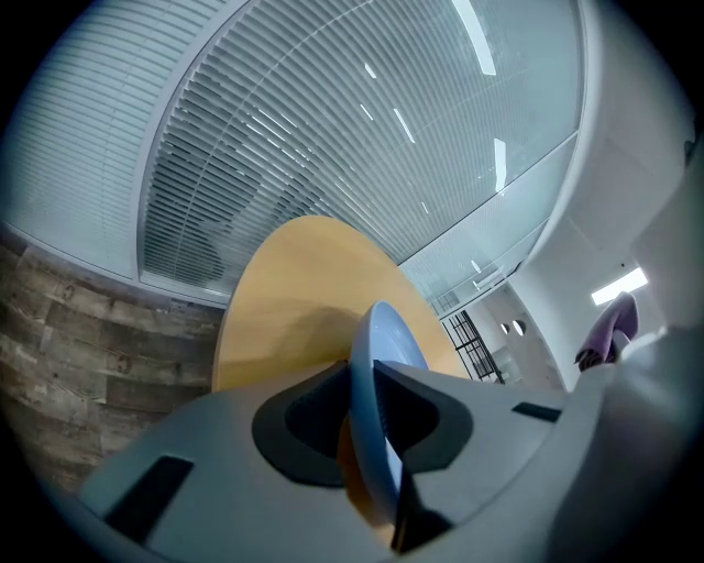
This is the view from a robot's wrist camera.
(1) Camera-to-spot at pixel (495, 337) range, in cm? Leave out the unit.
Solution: 459.0
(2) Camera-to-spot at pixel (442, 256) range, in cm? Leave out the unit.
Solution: 102.7
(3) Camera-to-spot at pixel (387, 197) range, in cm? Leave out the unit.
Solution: 56.2
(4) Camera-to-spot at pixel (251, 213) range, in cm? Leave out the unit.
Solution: 45.0
